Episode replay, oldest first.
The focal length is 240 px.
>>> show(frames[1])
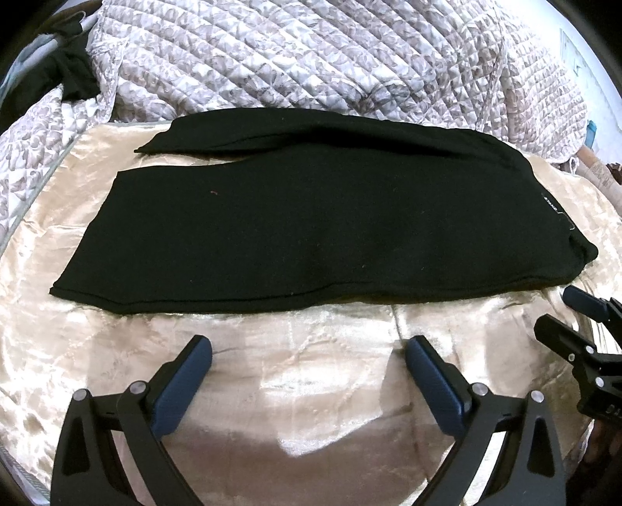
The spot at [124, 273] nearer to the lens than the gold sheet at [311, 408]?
no
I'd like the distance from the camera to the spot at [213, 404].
87 mm
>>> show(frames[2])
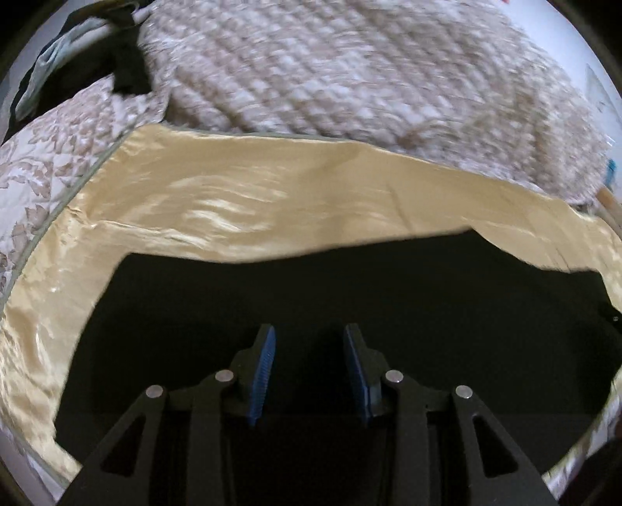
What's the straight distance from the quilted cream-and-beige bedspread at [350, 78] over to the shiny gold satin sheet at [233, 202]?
309 mm
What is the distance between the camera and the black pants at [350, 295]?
149 mm
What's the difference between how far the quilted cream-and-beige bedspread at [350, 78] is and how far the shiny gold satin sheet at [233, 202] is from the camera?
83 mm
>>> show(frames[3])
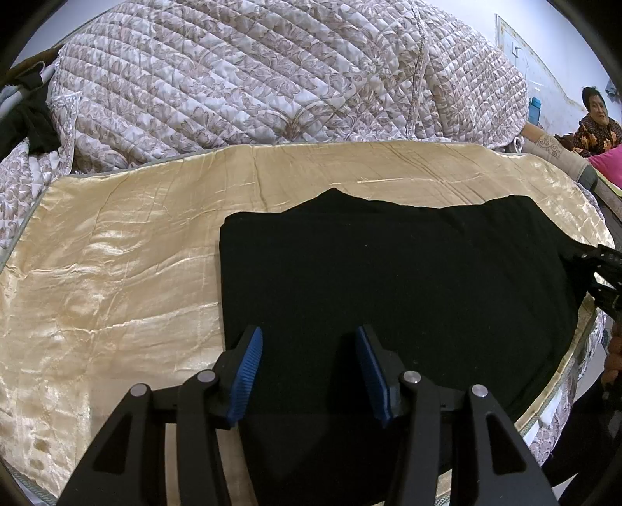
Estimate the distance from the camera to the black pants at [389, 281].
149 mm
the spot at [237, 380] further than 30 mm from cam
yes
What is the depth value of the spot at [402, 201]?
243 mm
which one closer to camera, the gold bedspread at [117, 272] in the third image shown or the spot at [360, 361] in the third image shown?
the spot at [360, 361] in the third image shown
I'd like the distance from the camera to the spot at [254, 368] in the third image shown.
99 mm
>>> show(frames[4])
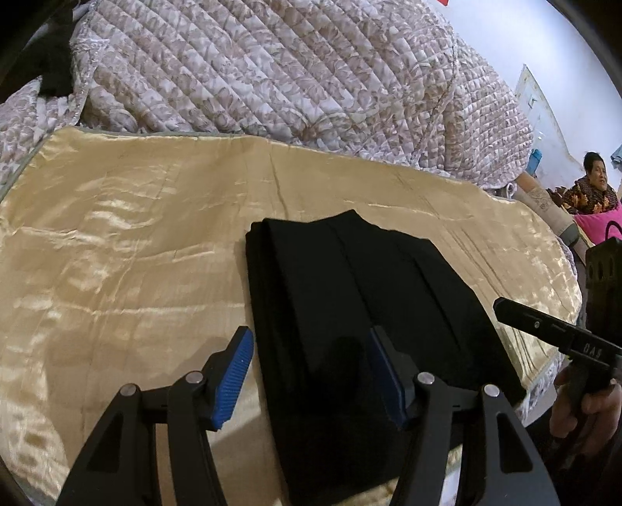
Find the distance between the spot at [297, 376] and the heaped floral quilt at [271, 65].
466 mm
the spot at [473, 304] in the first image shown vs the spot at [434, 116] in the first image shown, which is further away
the spot at [434, 116] in the first image shown
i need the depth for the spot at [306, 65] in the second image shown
297 mm
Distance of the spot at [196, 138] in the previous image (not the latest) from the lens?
352 mm
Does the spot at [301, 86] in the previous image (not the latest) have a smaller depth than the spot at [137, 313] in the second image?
no
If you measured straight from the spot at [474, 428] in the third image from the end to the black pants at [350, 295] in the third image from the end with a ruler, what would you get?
109 mm
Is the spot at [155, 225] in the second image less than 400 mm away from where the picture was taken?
yes
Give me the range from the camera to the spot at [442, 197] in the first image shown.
169 mm
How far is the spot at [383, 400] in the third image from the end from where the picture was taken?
69 mm
